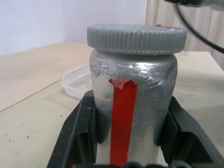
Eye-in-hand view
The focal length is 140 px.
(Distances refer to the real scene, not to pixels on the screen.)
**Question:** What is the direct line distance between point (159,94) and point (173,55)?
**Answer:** 0.02 meters.

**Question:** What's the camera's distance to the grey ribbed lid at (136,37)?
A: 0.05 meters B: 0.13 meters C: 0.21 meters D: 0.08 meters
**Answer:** A

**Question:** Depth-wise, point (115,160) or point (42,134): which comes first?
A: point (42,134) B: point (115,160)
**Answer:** B

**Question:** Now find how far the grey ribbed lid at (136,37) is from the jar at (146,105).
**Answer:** 0.03 meters.

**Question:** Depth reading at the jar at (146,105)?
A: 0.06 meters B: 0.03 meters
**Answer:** A

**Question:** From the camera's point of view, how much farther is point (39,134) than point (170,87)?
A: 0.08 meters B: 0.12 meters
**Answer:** B

